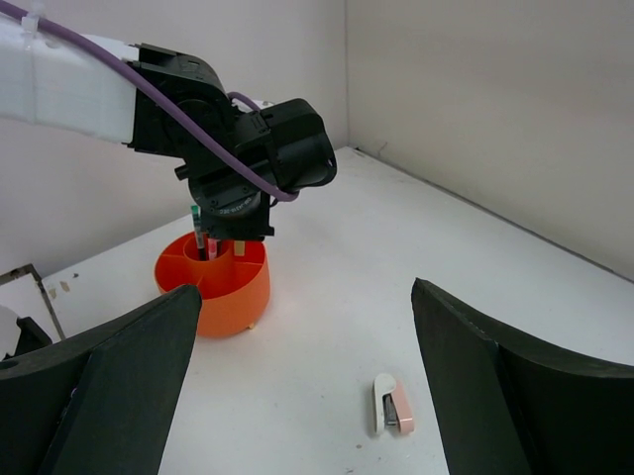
Estimate the distance from the camera to the point at [6, 261]. (Unit: mm)

625

Please tell me the depth of the point at [613, 242] as seen from the camera. (Unit: mm)

611

Say which is more distant from the camera: the point at [380, 312] or the point at [128, 447].

point at [380, 312]

From where the camera stands, is the point at [163, 371] or the point at [252, 420] closer?

point at [163, 371]

